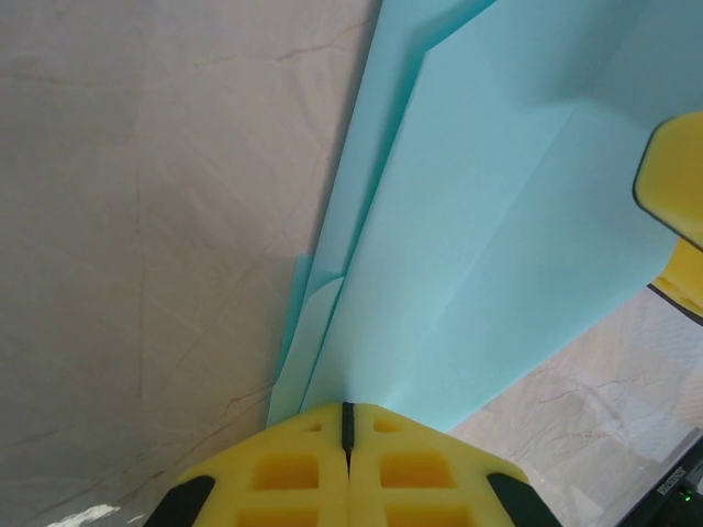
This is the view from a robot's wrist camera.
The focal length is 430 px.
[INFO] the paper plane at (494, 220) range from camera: 9.7cm
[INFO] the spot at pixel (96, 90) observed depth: 4.9cm
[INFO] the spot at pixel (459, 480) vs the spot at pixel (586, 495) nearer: the spot at pixel (459, 480)
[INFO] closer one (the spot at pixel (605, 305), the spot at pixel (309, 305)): the spot at pixel (309, 305)
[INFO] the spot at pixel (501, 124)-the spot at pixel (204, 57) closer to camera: the spot at pixel (204, 57)
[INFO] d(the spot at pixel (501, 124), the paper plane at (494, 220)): 2.1cm
